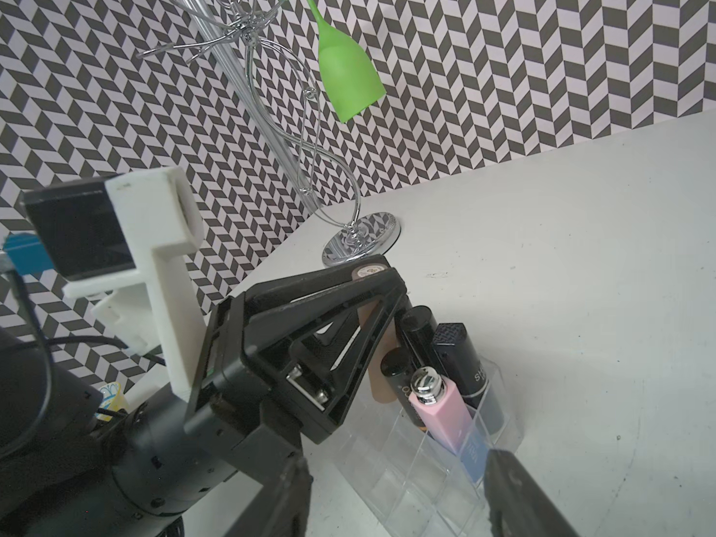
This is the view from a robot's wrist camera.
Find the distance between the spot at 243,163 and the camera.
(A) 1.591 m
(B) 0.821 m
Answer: B
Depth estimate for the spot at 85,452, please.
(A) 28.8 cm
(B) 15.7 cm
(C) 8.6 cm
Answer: B
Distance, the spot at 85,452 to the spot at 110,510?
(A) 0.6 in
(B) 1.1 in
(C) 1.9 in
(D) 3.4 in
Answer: B
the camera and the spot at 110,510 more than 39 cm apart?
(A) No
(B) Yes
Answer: A
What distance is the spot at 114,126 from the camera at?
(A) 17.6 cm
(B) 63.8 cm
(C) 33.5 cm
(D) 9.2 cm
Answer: B
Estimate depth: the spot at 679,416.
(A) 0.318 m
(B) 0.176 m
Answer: B
